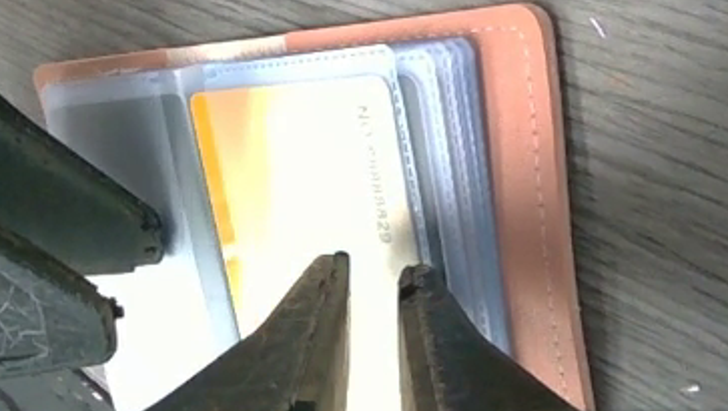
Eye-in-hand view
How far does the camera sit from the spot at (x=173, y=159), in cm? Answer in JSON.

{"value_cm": 19.6}

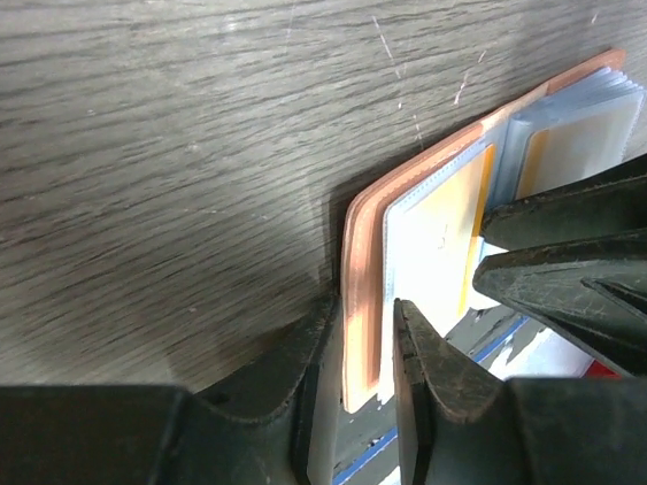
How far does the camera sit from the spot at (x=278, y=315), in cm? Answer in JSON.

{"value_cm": 13.8}

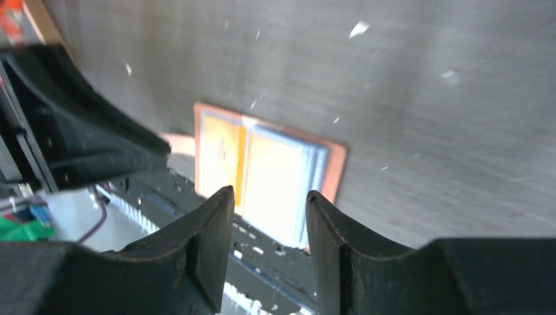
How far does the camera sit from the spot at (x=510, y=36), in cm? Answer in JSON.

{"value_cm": 14.6}

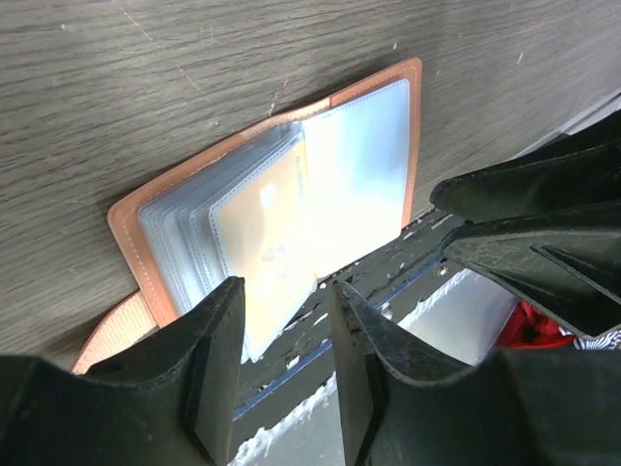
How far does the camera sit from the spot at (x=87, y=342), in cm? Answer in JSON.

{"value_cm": 15.6}

